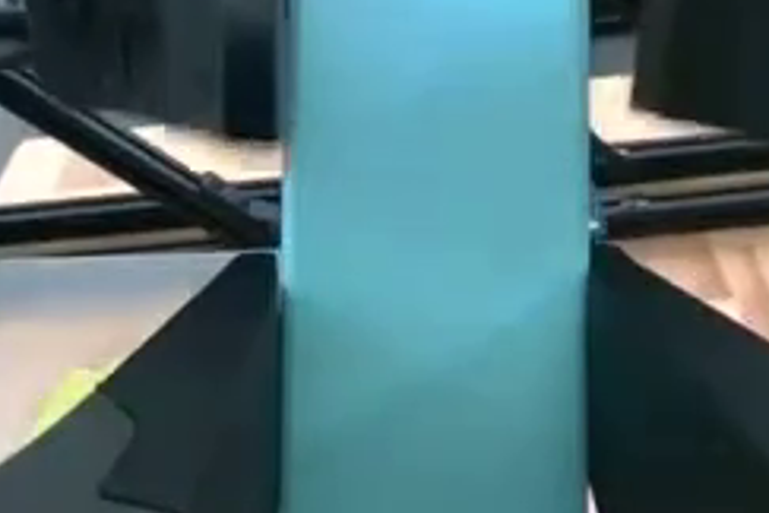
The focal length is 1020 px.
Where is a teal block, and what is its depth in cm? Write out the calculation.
Pixel: (438, 52)
Opposite edges: (282, 248), (586, 251)
Size in the image = sqrt((586 - 282)**2 + (251 - 248)**2) = 304 px
Physical size ~ 2.8 cm
Depth = focal length * physical size / size in the image = 1020 * 2.8 / 304 = 9.4 cm
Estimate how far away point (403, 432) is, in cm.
9.2
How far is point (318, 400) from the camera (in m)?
0.092
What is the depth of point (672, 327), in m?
0.084
